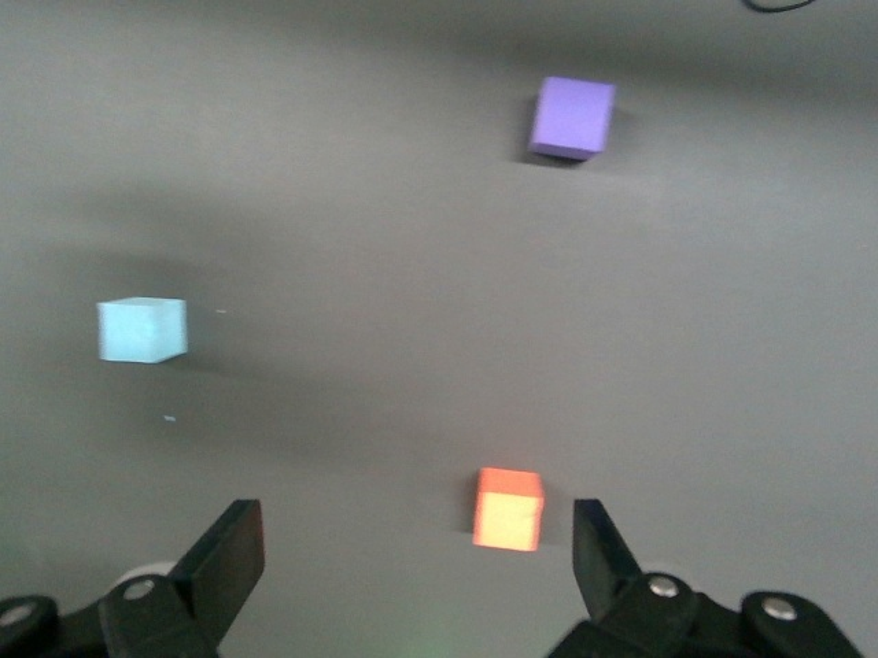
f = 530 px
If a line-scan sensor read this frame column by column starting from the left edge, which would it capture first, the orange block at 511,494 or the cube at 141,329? the cube
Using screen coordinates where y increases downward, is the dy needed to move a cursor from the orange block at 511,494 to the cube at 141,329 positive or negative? negative
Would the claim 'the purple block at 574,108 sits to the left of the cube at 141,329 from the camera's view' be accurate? no
